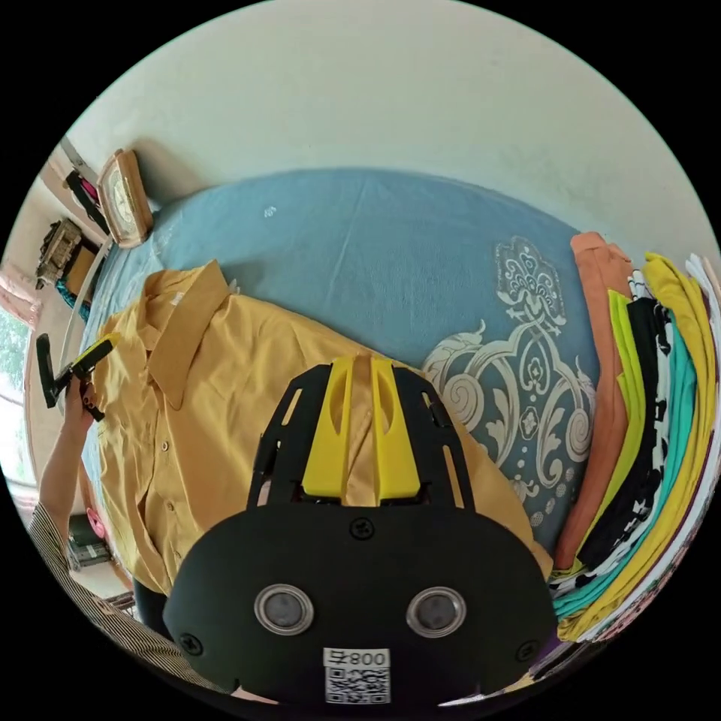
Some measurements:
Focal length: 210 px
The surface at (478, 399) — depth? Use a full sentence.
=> Along the camera's viewing axis, the surface at (478, 399) is 18.1 cm out.
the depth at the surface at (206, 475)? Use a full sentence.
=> The estimated depth of the surface at (206, 475) from the camera is 19.1 cm.
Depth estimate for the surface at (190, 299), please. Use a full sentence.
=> The surface at (190, 299) is at a depth of 20.8 cm.
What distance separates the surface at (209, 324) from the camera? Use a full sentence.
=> The photo places the surface at (209, 324) at a depth of 22.0 cm.
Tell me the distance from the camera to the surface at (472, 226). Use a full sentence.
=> From where the picture was taken, the surface at (472, 226) is about 21.6 cm away.
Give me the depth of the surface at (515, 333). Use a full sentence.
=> The surface at (515, 333) lies at roughly 18.7 cm from the camera.
